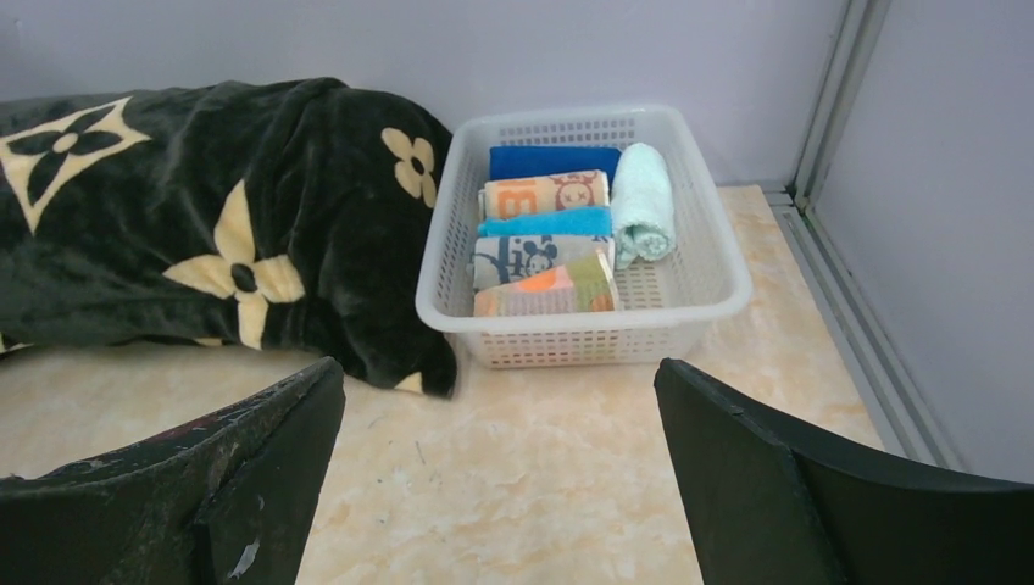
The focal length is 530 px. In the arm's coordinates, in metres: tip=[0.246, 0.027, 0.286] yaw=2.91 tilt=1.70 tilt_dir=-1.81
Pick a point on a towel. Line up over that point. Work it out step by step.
Towel: at (640, 201)
Going straight down, the gripper lands: below the image
Gap right in the image ≈ 0.112 m
Gap up in the image ≈ 0.365 m
Image right, in the arm's axes = (cos(yaw), sin(yaw)) = (cos(2.91), sin(2.91)) = (-0.973, 0.230)
Image up, in the arm's axes = (-sin(yaw), cos(yaw)) = (-0.230, -0.973)
Move = gap right × image right + gap up × image up = 0.112 × (-0.973, 0.230) + 0.365 × (-0.230, -0.973) = (-0.193, -0.329) m
Target = tip + move = (0.246, 0.027) + (-0.193, -0.329) = (0.053, -0.302) m
Distance to move = √((-0.193)² + (-0.329)²) = 0.381 m
Lined up before the move (within 0.02 m)? 0.381 ≥ 0.02, so no
